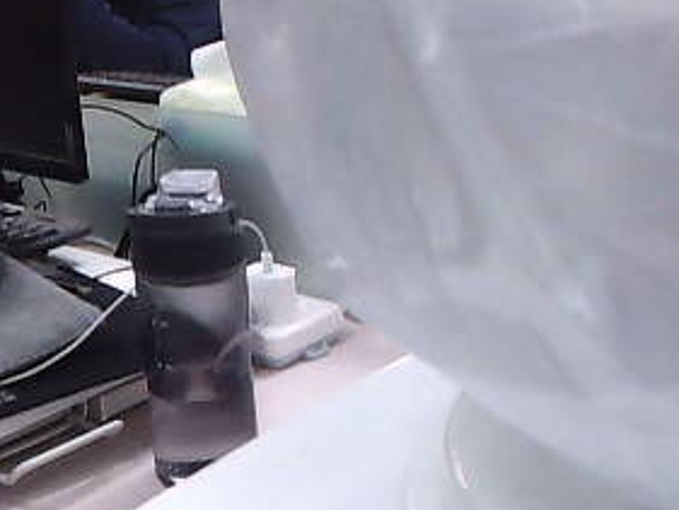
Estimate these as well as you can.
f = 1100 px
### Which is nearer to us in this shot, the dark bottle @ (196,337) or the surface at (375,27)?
surface at (375,27)

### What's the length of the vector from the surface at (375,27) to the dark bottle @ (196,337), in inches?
19.4

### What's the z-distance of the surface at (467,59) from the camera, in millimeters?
166

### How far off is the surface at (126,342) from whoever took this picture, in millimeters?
769

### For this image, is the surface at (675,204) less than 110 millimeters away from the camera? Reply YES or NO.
NO

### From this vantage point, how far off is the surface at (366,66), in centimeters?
20.4

